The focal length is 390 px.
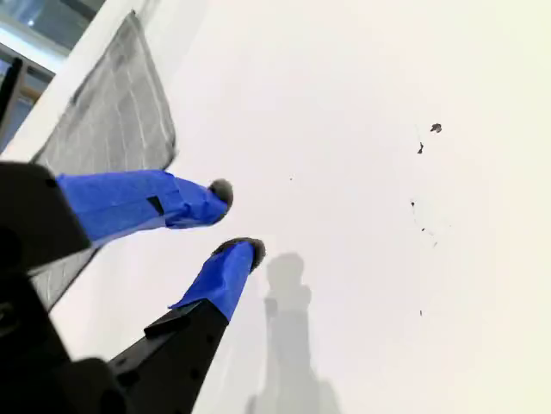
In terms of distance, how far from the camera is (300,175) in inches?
7.08

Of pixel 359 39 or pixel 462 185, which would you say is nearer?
pixel 462 185

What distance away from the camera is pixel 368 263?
0.457 feet

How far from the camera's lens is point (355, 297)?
138mm

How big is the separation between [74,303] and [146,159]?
0.120 metres

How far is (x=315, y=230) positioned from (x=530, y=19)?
0.105m

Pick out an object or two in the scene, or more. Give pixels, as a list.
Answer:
- towel (103, 113)

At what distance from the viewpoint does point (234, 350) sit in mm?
168

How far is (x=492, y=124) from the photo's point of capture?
0.126 metres

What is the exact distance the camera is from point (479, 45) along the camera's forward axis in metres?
0.139

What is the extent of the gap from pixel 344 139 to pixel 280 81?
71 mm

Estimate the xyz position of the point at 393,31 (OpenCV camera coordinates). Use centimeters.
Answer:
(5.1, -7.7, 17.2)

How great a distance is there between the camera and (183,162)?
261mm

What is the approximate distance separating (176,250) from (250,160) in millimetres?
68

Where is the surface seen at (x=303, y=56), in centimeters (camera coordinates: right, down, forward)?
(1.3, -8.2, 21.3)

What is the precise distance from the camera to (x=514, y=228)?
4.37 inches
